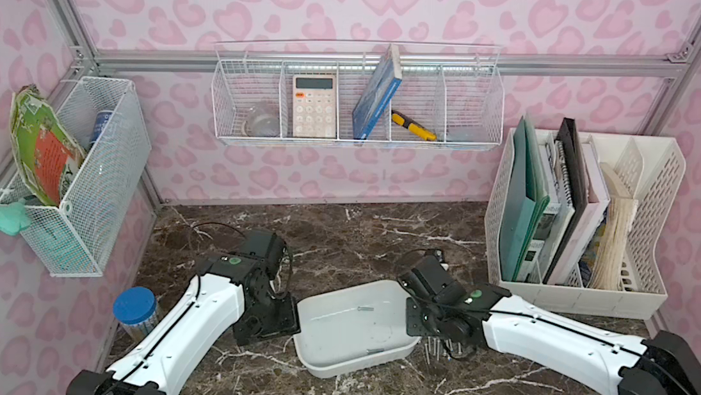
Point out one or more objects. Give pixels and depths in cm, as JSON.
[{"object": "yellow utility knife", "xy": [404, 121], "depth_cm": 99.9}, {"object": "blue book", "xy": [386, 81], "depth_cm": 88.4}, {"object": "white mesh side basket", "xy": [77, 235], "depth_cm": 74.2}, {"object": "black notebook", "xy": [569, 155], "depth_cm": 89.2}, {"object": "beige woven fan", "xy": [622, 208], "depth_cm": 91.5}, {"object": "green folder", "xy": [526, 201], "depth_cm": 80.5}]
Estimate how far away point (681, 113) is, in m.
1.025
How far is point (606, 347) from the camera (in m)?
0.506
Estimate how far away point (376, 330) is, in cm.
99.9
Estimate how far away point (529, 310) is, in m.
0.593
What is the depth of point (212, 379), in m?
0.933
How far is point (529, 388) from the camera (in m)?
0.916
